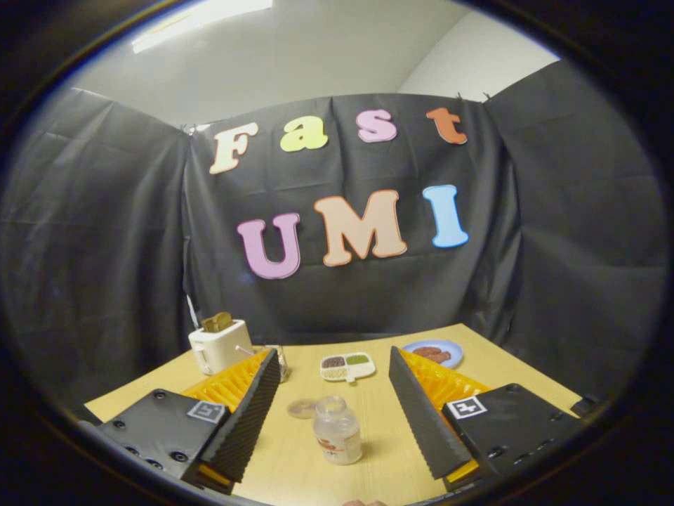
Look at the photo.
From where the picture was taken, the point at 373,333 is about 92.5 cm away.
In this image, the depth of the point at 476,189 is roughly 85.6 cm.
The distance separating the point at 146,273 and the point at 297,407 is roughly 98.8 cm.
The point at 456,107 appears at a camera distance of 87.1 cm.
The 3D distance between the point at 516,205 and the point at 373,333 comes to 93.0 cm.
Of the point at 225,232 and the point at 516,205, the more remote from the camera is the point at 225,232.
